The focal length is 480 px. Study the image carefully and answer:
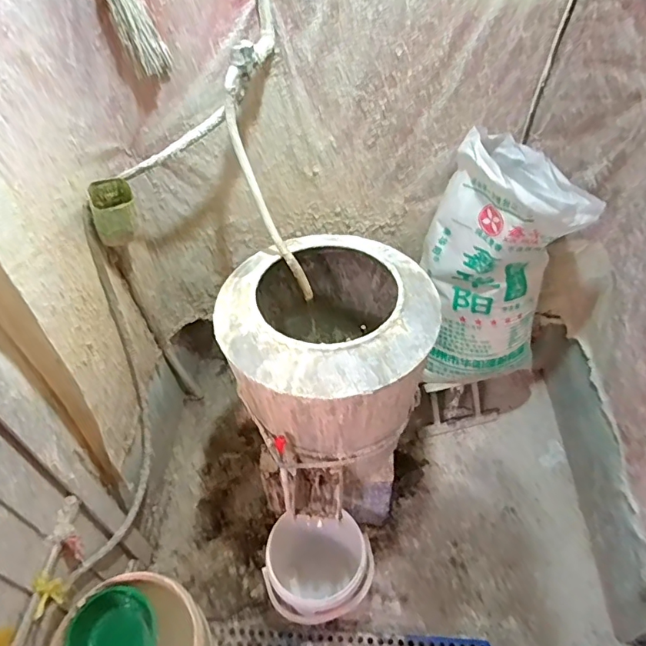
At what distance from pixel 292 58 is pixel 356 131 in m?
0.237

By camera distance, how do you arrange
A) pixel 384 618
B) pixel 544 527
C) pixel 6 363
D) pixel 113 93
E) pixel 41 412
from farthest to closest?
1. pixel 544 527
2. pixel 384 618
3. pixel 113 93
4. pixel 41 412
5. pixel 6 363

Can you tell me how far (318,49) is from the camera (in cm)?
113.9

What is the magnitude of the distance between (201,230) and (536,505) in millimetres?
1440

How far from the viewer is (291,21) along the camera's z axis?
109.7cm

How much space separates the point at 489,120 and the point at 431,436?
1.105 meters

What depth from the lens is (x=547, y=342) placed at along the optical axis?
1734 mm

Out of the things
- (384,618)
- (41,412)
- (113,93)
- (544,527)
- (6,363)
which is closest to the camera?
(6,363)

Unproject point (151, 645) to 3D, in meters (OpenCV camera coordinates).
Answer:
(-0.402, 0.754, 1.128)

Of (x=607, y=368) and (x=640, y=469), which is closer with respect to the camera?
(x=640, y=469)

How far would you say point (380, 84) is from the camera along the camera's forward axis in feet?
3.889

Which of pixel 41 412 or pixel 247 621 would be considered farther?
pixel 247 621

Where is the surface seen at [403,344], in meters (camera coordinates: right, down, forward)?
(0.159, 0.043, 0.956)

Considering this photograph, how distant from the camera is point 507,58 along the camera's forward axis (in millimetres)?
1123

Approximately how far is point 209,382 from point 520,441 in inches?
48.64

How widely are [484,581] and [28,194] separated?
62.75 inches

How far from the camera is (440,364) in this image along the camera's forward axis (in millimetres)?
1524

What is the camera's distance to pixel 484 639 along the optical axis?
135.5 cm

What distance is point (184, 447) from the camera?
181.7cm

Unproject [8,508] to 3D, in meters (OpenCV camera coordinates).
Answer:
(-0.590, 0.348, 0.904)

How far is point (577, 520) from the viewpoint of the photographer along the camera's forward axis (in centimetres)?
159.3

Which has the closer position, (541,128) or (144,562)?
(541,128)

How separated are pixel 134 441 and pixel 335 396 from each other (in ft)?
2.748
